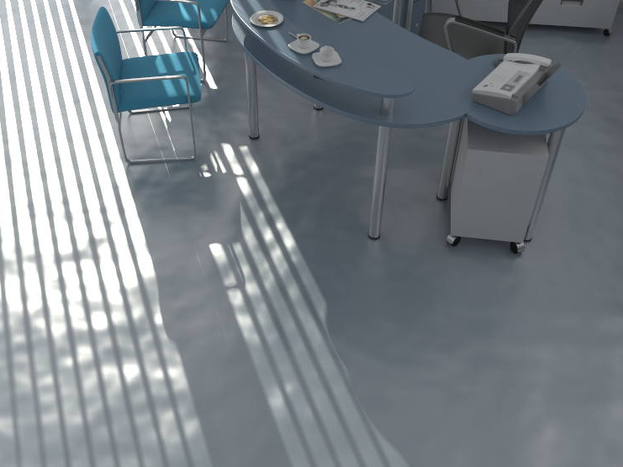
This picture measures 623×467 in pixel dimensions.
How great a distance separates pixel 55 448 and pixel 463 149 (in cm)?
221

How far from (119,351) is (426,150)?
2.09 meters

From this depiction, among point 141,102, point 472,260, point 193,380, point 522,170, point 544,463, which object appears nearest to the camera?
point 544,463

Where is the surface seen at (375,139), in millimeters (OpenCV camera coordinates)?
(373, -554, 4375)

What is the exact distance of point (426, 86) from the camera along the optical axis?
3.41 metres

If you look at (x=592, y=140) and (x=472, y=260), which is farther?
(x=592, y=140)

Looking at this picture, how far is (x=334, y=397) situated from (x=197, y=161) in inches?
67.8

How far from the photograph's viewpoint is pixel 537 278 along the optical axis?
3.60m

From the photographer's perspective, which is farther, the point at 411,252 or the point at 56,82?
the point at 56,82

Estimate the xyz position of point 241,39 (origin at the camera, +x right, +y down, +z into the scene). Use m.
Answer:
(-0.35, -0.96, 3.69)

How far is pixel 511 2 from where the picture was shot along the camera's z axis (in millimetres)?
4270

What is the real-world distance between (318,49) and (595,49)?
263 cm

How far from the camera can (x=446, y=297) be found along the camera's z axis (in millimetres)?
3501

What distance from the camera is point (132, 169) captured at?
4.15m

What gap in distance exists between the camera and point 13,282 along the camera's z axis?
3.53 meters

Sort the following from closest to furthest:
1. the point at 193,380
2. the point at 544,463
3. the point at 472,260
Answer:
the point at 544,463 → the point at 193,380 → the point at 472,260

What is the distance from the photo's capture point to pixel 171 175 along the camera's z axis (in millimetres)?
4111

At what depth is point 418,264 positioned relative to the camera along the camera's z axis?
366 cm

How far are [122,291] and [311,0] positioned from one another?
1.83 meters

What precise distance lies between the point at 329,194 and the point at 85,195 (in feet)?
4.32

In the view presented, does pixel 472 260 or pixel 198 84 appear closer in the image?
pixel 472 260

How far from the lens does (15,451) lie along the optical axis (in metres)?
2.89

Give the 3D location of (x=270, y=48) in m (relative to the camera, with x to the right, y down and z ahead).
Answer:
(-0.19, -0.84, 3.39)
